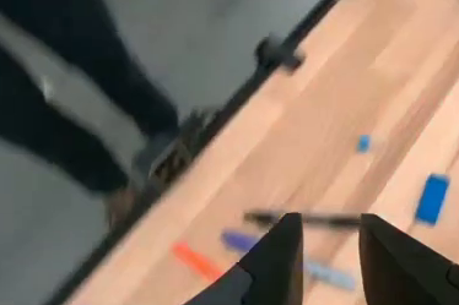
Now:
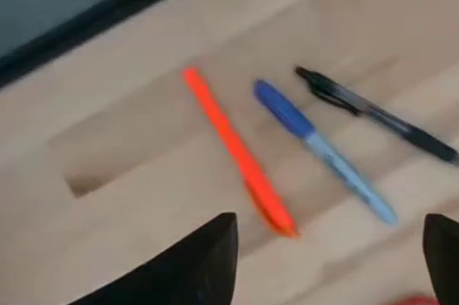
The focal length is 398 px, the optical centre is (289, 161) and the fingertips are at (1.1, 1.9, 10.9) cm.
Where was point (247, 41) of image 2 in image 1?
[205, 214]
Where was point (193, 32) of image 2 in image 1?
[170, 224]
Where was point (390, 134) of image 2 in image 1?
[324, 227]
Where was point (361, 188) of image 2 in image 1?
[320, 271]
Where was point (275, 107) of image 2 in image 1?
[241, 243]
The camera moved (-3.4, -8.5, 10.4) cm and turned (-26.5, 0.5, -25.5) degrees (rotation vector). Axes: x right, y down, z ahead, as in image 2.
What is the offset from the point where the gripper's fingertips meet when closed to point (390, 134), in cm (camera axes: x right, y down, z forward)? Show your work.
Same point in image 1: (324, 227)
Lens distortion: small
Corrected for the turn = (324, 227) rotated by (26.5, -0.5, 25.5) degrees = (330, 53)
Shift in y = 53 - 134 = -81 px
Pixels from centre = 53 - 161 = -108 px
Depth = (focal length · move down - pixels from centre · move ahead) / shift = (398 · (-8.5) - (-108) · 10.4) / (-81) = (-3383 - (-1123.2)) / (-81) = -2259.8 / (-81) = 27.9 cm
Right of the camera = (x - centre x) · depth / focal length = (390 - 289) · 27.9 / 398 = 7.1 cm
Down from the camera = (y - centre y) · depth / focal length = (134 - 161) · 27.9 / 398 = -1.9 cm
From the fingertips = (right, down, depth) - fingertips = (7.1, -1.9, 27.9) - (1.1, 1.9, 10.9) = (6.0, -3.8, 17.0) cm
If I closed now, would that point be between the fingertips? no
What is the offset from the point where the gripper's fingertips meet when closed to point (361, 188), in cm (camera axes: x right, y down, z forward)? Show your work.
Same point in image 1: (320, 271)
Lens distortion: small
Corrected for the turn = (320, 271) rotated by (26.5, -0.5, 25.5) degrees = (307, 91)
Shift in y = 91 - 188 = -97 px
Pixels from centre = 91 - 161 = -70 px
Depth = (focal length · move down - pixels from centre · move ahead) / shift = (398 · (-8.5) - (-70) · 10.4) / (-97) = (-3383 - (-728)) / (-97) = -2655 / (-97) = 27.4 cm
Right of the camera = (x - centre x) · depth / focal length = (361 - 289) · 27.4 / 398 = 5.0 cm
Down from the camera = (y - centre y) · depth / focal length = (188 - 161) · 27.4 / 398 = 1.9 cm
From the fingertips = (right, down, depth) - fingertips = (5.0, 1.9, 27.4) - (1.1, 1.9, 10.9) = (3.9, 0.0, 16.5) cm
If I closed now, would that point be between the fingertips? no
